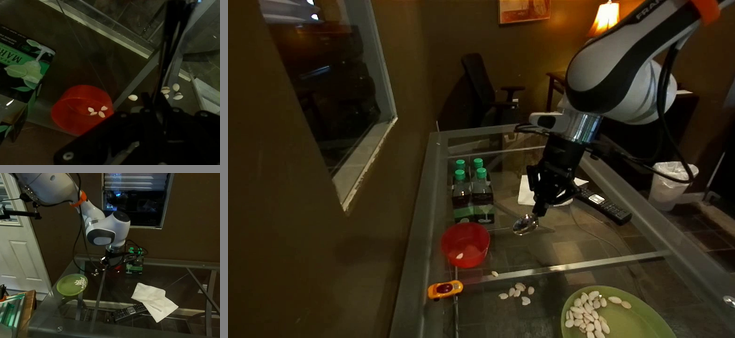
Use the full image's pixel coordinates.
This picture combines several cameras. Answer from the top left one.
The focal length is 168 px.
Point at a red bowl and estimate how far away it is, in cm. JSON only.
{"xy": [85, 91], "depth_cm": 29.9}
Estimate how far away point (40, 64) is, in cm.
23.7
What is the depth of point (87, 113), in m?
0.37
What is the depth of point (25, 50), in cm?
23.7
